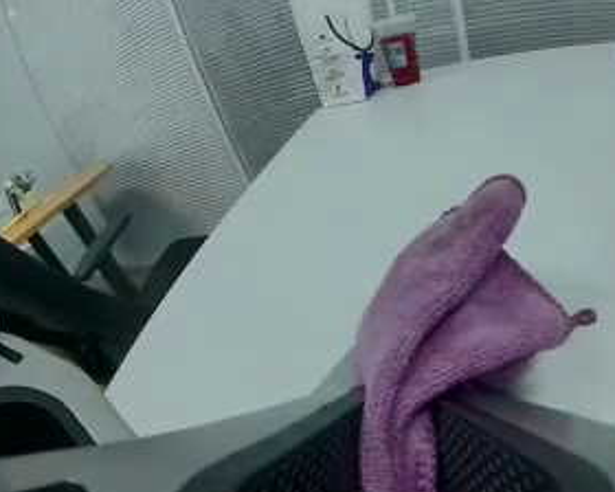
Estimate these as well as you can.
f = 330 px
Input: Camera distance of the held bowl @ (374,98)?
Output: I don't see any held bowl in this image.
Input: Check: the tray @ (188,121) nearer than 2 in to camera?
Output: This photo doesn't show any tray.
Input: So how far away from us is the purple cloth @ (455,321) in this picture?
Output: Around 3.8 in
